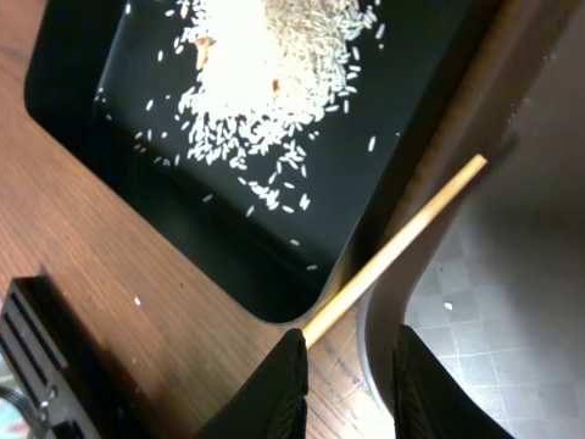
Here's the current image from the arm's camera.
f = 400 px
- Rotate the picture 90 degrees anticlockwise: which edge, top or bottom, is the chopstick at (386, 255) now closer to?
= top
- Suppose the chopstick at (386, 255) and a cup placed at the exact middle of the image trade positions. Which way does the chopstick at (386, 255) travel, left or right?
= left
